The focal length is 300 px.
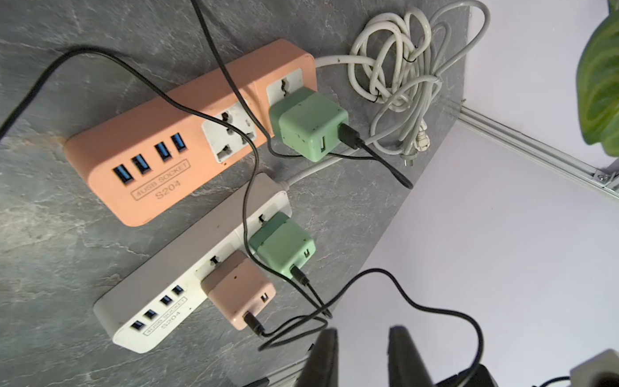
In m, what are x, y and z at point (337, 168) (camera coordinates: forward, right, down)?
(0.402, 0.040, -0.033)

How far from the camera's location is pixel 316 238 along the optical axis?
0.464 metres

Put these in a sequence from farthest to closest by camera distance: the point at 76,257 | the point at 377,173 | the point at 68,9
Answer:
the point at 377,173, the point at 76,257, the point at 68,9

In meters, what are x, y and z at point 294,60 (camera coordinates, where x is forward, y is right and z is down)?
(0.215, -0.010, -0.091)

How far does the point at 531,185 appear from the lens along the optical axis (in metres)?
0.684

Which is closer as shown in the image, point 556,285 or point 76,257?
point 76,257

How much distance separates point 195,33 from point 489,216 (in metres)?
0.758

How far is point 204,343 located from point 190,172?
0.255 metres

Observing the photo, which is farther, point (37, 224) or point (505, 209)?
point (505, 209)

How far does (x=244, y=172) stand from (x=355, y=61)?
5.90 inches

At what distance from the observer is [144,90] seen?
190 millimetres

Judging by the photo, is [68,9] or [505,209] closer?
[68,9]

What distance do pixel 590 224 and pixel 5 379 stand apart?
938 millimetres

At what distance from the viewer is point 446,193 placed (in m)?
0.766

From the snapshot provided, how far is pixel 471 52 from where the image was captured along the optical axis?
58.2cm

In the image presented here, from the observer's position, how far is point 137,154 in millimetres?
176

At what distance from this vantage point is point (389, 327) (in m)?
0.735

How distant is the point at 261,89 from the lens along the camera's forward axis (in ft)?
0.683

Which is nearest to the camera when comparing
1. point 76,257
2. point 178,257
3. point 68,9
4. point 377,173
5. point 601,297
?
point 68,9

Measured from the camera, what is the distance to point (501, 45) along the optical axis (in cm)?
51.5

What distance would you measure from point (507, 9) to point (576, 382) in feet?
1.761

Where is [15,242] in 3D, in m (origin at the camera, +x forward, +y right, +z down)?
(0.191, -0.156, 0.024)
